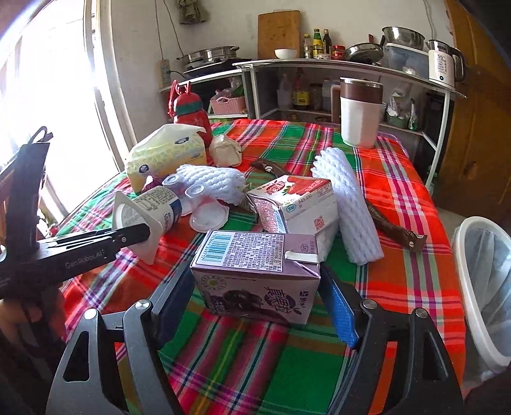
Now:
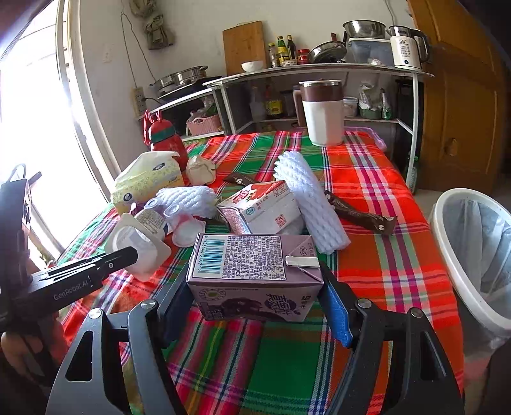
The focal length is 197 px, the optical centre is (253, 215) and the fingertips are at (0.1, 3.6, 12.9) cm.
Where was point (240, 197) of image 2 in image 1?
[274, 188]
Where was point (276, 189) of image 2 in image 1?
[320, 188]
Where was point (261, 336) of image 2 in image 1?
[283, 344]
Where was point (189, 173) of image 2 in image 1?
[215, 152]
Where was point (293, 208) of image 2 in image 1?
[333, 211]
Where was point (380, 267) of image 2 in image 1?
[406, 284]
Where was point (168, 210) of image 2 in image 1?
[191, 189]
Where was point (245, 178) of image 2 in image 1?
[274, 166]
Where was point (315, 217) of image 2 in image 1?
[354, 224]
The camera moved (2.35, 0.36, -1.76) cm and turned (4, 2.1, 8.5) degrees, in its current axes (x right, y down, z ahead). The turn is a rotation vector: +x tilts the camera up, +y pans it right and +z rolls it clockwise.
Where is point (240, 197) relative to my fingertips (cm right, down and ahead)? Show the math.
In image 1: (274, 188)
Lens distortion: small
With the camera's turn undone = (274, 188) rotated by (-4, -2.1, -8.5) degrees = (263, 200)
Disparity in x = 263 - 240 = 23 px
Pixels from centre = 263 - 253 = 10 px
Depth = (focal length × move right - pixels from centre × move ahead) / disparity = (197 × 2.35 - 10 × (-1.76)) / 23 = (462.95 - (-17.6)) / 23 = 480.55 / 23 = 20.9 cm
Right of the camera = (x - centre x) × depth / focal length = (240 - 253) × 20.9 / 197 = -1.4 cm
Down from the camera = (y - centre y) × depth / focal length = (197 - 215) × 20.9 / 197 = -1.9 cm
From the fingertips = (right, down, depth) - fingertips = (-1.4, -1.9, 20.9) - (0.1, 3.6, 12.9) = (-1.5, -5.5, 8.0) cm
Between the fingers? no
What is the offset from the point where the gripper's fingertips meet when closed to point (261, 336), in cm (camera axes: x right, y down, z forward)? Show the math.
In image 1: (283, 344)
Lens distortion: too large to triangulate
Depth by eye ≈ 12.2 cm
Right of the camera ≈ 0.5 cm
Down from the camera ≈ 8.7 cm
From the fingertips = (right, down, depth) - fingertips = (0.5, 8.7, 12.2) - (0.1, 3.6, 12.9) = (0.4, 5.1, -0.7) cm
Between the fingers? no
